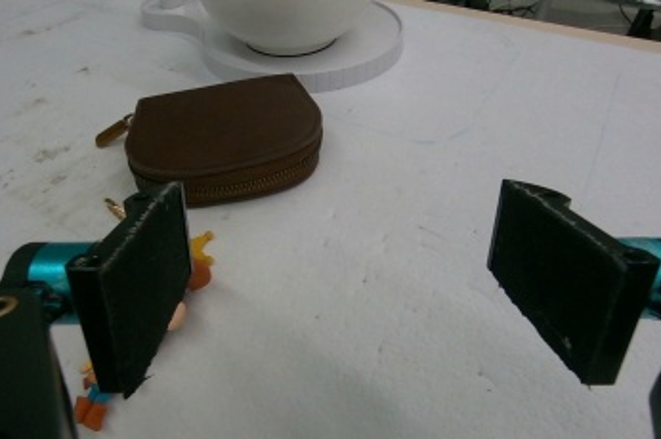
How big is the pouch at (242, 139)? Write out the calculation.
True size ≈ 10.0 cm
Opposite edges: (129, 160), (322, 125)
Apparent size = √((322 - 129)² + (160 - 125)²) = 196 px
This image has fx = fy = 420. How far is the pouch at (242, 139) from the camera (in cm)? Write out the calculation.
Depth = focal length · true size / apparent size = 420 · 10.0 / 196 = 21.4 cm
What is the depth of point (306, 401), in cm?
14.9
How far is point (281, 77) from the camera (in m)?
0.25
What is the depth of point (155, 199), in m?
0.09
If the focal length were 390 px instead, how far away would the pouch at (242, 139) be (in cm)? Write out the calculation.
Depth = focal length · true size / apparent size = 390 · 10.0 / 196 = 19.9 cm
